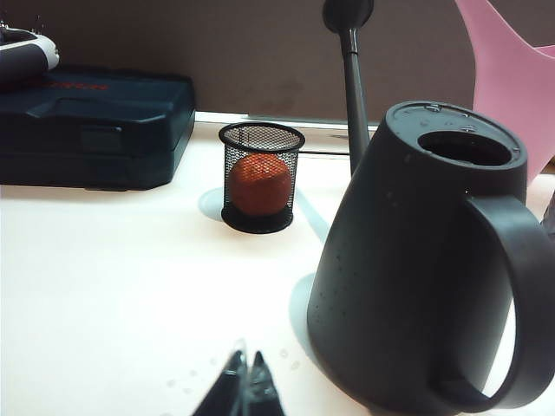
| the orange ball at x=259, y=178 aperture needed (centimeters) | 7 |
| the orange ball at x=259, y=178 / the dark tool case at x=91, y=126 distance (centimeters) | 20 |
